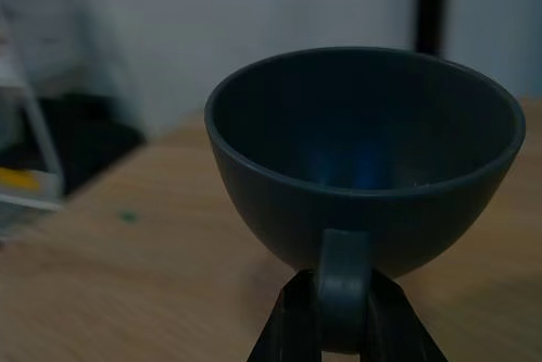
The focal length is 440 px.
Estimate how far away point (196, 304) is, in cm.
21.8
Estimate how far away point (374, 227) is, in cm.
10.2
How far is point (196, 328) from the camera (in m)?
0.206
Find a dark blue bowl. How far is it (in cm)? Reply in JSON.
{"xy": [392, 145], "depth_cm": 17.6}
